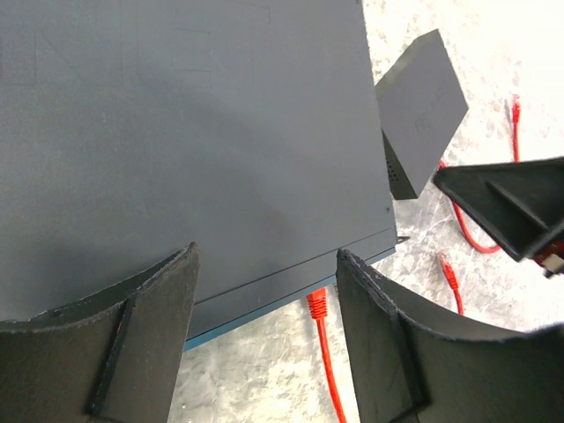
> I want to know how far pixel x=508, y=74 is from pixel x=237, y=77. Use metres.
0.544 m.
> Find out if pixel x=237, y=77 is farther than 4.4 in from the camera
Yes.
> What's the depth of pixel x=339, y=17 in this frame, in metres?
0.235 m.
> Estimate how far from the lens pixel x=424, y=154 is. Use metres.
0.333 m.
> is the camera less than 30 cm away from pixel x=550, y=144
No.
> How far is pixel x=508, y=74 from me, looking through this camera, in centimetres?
54.0 cm.
